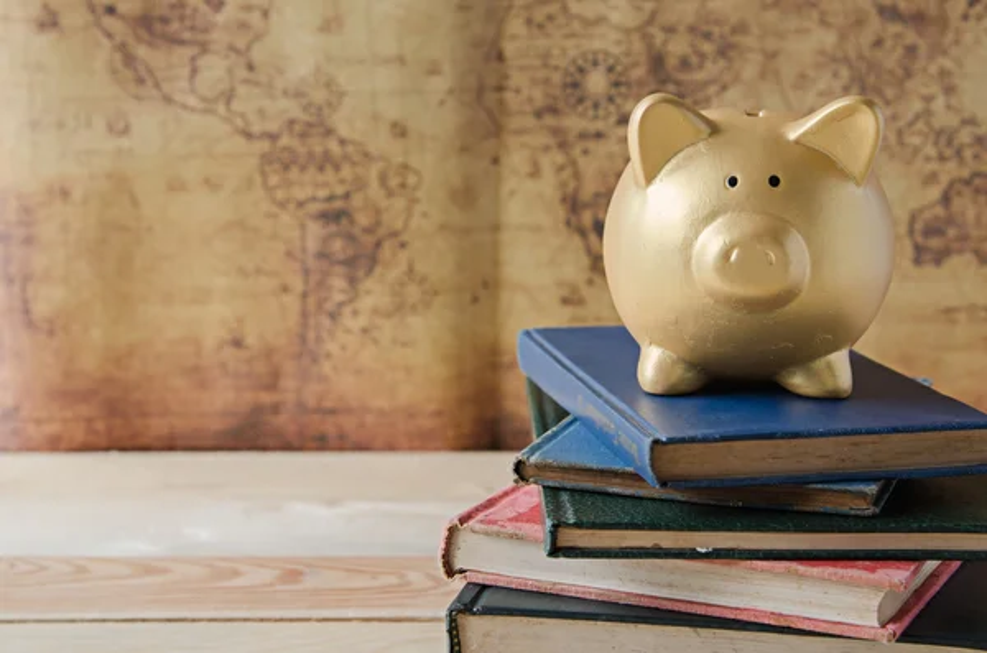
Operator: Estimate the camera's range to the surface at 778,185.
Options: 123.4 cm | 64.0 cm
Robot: 64.0 cm
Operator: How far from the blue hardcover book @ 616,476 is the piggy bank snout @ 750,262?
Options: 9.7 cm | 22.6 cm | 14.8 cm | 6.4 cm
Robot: 9.7 cm
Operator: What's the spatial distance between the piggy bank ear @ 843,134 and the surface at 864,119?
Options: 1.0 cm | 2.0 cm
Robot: 1.0 cm
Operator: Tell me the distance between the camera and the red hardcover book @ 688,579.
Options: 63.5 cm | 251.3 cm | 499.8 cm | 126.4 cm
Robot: 63.5 cm
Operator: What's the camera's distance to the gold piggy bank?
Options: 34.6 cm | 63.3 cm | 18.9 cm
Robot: 63.3 cm
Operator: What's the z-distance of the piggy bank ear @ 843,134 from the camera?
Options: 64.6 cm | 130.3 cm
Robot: 64.6 cm
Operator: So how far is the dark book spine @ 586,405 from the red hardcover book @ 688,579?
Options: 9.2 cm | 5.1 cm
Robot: 9.2 cm
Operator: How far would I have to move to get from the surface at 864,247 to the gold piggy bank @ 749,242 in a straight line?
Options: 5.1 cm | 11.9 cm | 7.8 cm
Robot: 5.1 cm
